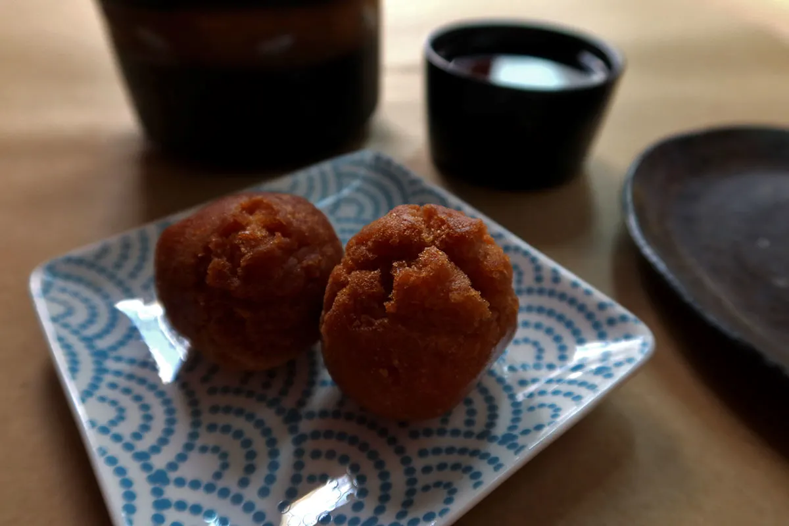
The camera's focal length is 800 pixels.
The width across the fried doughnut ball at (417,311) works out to 1.7 inches.
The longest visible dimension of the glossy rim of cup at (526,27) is 2.6 inches.
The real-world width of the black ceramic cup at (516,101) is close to 2.5 inches.
